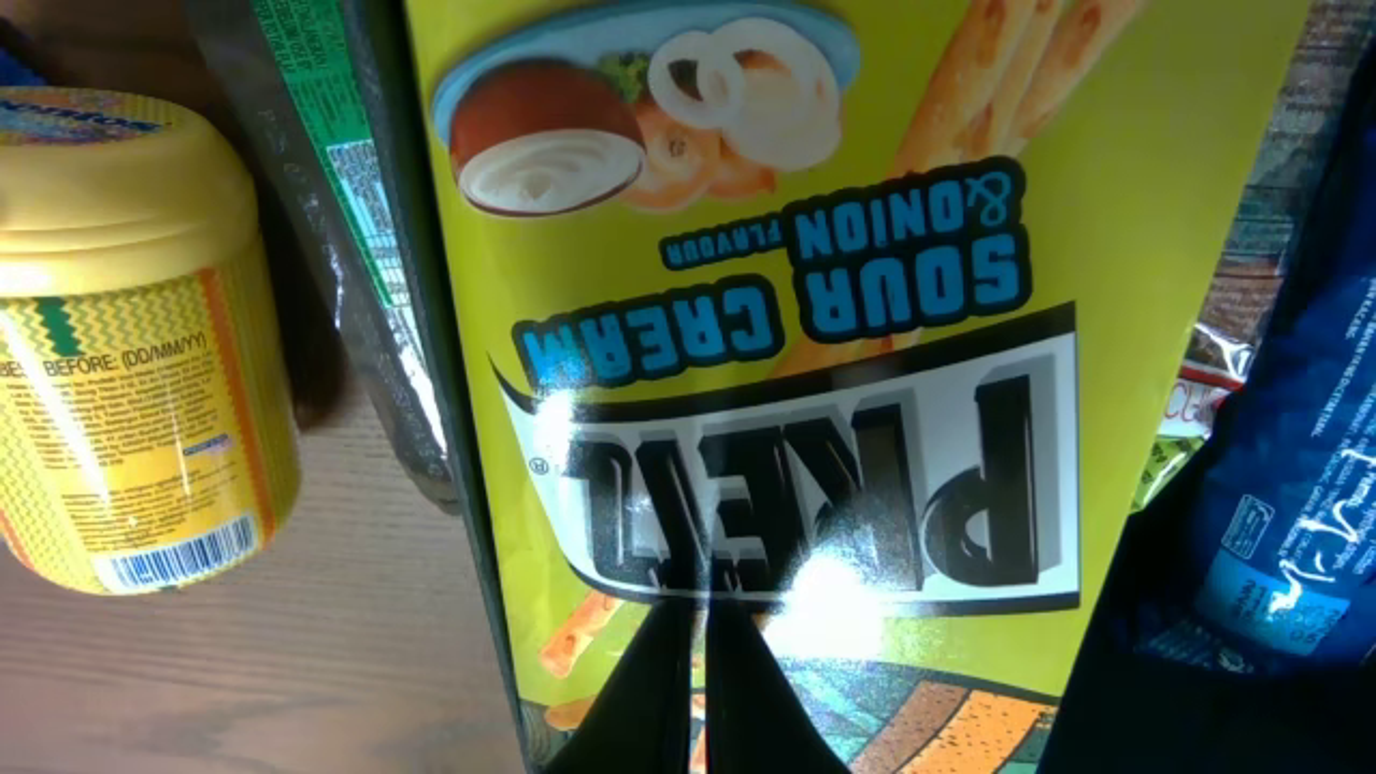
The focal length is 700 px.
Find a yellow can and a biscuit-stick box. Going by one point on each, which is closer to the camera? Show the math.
Yellow can: pixel (151, 474), depth ≈ 13.1 cm
Biscuit-stick box: pixel (839, 222), depth ≈ 6.7 cm
Comparison: 6.7 < 13.1
Closer to the camera: biscuit-stick box
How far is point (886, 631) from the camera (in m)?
0.090
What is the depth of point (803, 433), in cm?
7.8
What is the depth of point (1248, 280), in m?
0.122
